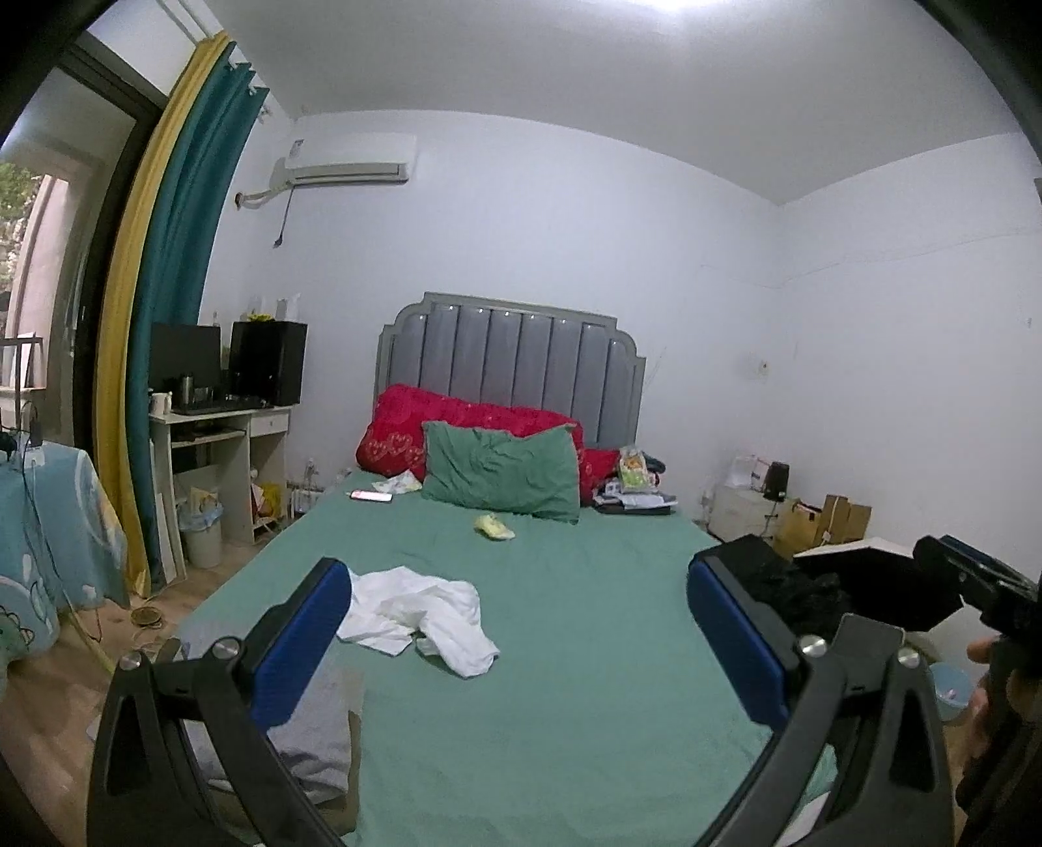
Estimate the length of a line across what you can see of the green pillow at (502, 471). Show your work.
Actual span ~ 63.3 cm
Endpoints: (427, 468), (577, 474)
Apparent span = sqrt((577 - 427)**2 + (474 - 468)**2) = 150 px
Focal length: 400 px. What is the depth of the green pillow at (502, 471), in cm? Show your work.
Depth = focal length * actual span / apparent span = 400 * 63.3 / 150 = 168.8 cm
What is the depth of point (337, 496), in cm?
141.6
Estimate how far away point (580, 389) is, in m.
2.28
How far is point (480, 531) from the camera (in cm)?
131.9
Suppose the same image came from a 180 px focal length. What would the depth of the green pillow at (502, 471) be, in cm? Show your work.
Depth = focal length * actual span / apparent span = 180 * 63.3 / 150 = 76.0 cm
